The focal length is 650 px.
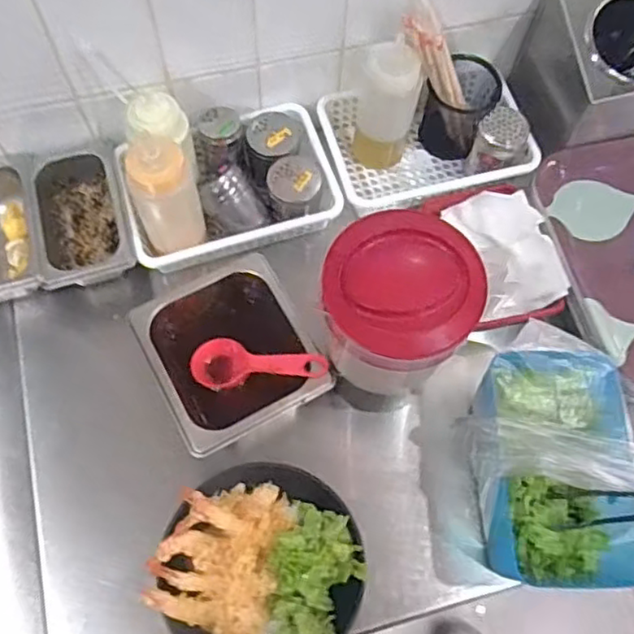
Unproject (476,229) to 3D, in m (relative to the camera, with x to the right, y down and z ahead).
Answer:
(0.195, -0.107, 0.791)

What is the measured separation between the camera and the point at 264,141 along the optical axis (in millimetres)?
776

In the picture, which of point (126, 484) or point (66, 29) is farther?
point (126, 484)

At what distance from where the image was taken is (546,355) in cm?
62.8

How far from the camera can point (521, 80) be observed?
35.01 inches

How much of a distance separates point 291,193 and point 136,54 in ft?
0.72

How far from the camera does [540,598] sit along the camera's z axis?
5.067 feet

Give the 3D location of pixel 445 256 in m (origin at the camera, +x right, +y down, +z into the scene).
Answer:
(0.109, -0.051, 0.550)

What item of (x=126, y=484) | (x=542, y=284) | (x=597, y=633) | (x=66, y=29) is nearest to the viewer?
(x=66, y=29)

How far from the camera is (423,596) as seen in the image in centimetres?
65.5

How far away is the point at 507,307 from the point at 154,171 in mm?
434

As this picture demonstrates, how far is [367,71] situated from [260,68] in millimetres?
125

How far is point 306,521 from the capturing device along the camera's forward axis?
24.25 inches

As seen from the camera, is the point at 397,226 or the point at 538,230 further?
the point at 538,230

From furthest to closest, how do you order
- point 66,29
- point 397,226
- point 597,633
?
point 597,633, point 66,29, point 397,226

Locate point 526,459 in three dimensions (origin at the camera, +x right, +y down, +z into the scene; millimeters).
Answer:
(188, 128, 581)

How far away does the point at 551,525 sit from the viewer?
630mm

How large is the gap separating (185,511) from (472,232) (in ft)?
1.51

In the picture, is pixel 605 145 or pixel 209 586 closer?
pixel 209 586

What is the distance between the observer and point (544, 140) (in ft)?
2.67

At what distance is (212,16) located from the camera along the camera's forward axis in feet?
2.20

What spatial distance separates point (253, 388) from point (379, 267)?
26.4cm

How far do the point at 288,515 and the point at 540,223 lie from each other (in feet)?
1.46
